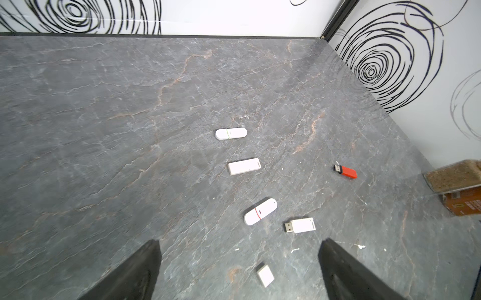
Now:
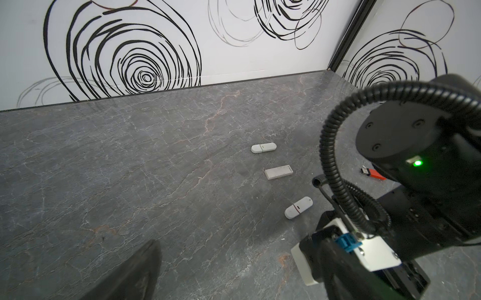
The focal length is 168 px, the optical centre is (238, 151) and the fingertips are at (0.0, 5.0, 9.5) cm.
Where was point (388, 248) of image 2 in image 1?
out of view
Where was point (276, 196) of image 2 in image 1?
[237, 197]
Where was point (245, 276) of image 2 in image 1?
[185, 297]
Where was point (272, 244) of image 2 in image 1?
[224, 256]
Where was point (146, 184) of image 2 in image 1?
[59, 178]
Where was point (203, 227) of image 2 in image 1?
[138, 239]
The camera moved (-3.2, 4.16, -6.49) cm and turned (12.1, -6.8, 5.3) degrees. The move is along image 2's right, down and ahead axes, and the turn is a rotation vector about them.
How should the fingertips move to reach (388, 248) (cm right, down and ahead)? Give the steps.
In image 1: out of view, so can't triangulate
Depth ≈ 15.2 cm
Right of the camera ≈ 13.6 cm
Down from the camera ≈ 8.2 cm
From the fingertips = (right, down, depth) - fingertips = (13.6, 8.2, 15.2) - (0.0, 5.0, 9.5) = (13.6, 3.2, 5.7) cm
Between the fingers? no
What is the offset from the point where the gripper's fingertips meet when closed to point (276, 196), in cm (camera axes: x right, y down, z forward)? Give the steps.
In image 1: (237, 197)
Lens distortion: small
Corrected for the turn = (237, 197) rotated by (-12.1, 6.8, -5.3) degrees = (264, 238)
Shift in y = 238 - 196 = 42 px
Pixels from centre = 238 - 151 = 87 px
Depth = (focal length · move down - pixels from centre · move ahead) / shift = (168 · 4.16 - 87 · (-6.49)) / 42 = (698.88 - (-564.63)) / 42 = 1263.51 / 42 = 30.1 cm
Right of the camera ≈ 6.6 cm
Down from the camera ≈ 7.5 cm
From the fingertips = (right, down, depth) - fingertips = (6.6, 7.5, 30.1) - (0.0, 5.0, 9.5) = (6.6, 2.5, 20.6) cm
Between the fingers? no
